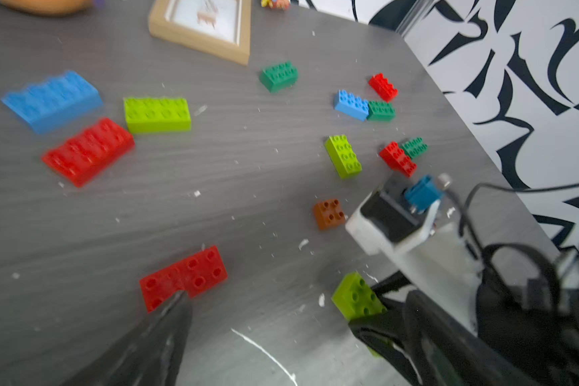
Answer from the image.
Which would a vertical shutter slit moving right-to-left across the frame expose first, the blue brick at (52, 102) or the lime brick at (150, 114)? the lime brick
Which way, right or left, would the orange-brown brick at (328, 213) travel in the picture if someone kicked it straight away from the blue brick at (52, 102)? right
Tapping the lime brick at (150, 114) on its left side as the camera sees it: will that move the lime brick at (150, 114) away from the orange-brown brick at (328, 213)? no
